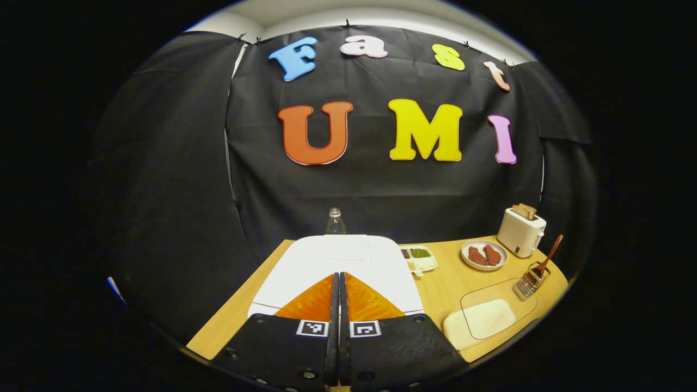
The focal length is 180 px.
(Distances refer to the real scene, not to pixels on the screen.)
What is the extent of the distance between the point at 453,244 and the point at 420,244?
0.489 feet

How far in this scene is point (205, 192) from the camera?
0.54m

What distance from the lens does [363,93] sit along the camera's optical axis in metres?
0.59

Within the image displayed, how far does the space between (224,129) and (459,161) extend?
3.507 ft

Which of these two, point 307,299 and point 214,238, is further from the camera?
point 214,238

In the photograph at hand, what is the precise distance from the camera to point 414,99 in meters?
0.57

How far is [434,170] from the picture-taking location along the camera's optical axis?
0.66 metres

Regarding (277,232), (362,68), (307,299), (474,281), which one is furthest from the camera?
(277,232)

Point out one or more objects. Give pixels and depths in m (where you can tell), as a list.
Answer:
- white rice cooker [337, 258]
- bottle [335, 220]: 0.455 m
- shallow cream dish [478, 322]
- sectioned dish [420, 258]: 0.516 m

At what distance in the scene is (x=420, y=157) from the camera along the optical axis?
2.136ft

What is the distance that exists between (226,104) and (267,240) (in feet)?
2.61

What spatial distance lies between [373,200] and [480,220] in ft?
1.95

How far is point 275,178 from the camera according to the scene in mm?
695

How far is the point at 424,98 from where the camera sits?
56.6 cm

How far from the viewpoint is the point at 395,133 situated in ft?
2.06

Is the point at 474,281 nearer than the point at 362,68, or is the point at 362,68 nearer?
the point at 474,281

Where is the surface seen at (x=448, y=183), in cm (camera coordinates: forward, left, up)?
(67.2, -44.0, 7.1)

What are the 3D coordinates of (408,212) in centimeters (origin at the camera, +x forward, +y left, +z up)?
(71.8, -26.2, -7.2)
